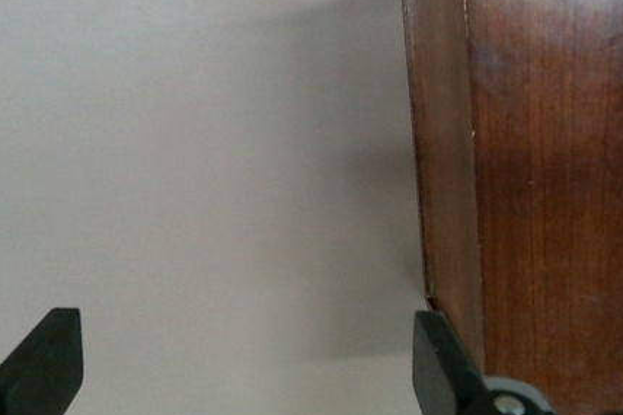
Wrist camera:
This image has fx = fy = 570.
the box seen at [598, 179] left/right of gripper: right
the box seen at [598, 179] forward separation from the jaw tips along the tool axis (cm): 21.6
